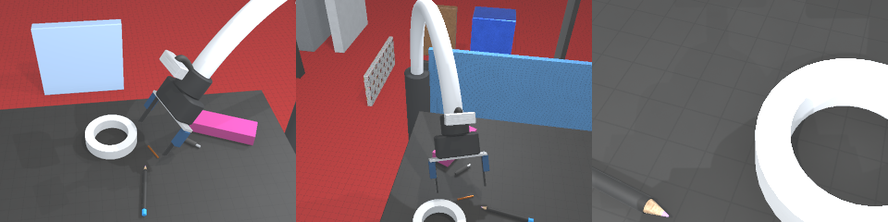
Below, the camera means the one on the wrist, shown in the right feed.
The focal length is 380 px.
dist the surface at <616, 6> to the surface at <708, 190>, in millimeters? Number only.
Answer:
175
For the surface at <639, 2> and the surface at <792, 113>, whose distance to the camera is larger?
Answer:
surface at <639, 2>
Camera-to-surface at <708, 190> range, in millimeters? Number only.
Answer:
211
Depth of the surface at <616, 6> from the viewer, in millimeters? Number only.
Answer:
302
